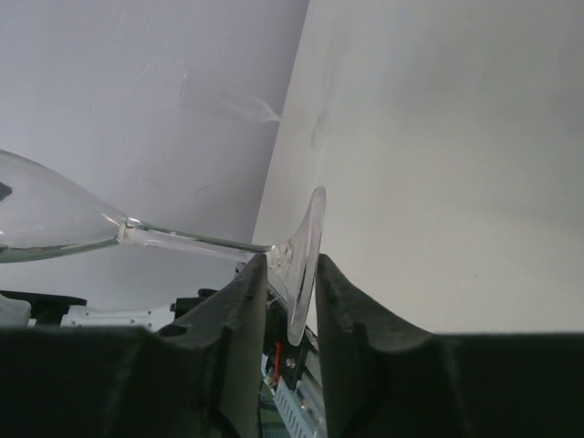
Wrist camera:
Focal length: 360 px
Operator: I'm trying to figure out if pixel (154, 316) or pixel (240, 296) is closer to the camera. Which?
(A) pixel (240, 296)
(B) pixel (154, 316)
Robot: A
Operator: farther from camera: pixel (69, 14) or pixel (109, 424)?
(A) pixel (69, 14)
(B) pixel (109, 424)
Robot: A
Operator: Where along the depth axis is pixel (229, 333), counting from the camera?
(A) 4.3 centimeters
(B) 2.6 centimeters
(C) 7.2 centimeters
Robot: C
Operator: At what distance from the camera does pixel (162, 94) appear?
(A) 71.3 centimeters
(B) 37.4 centimeters
Robot: A
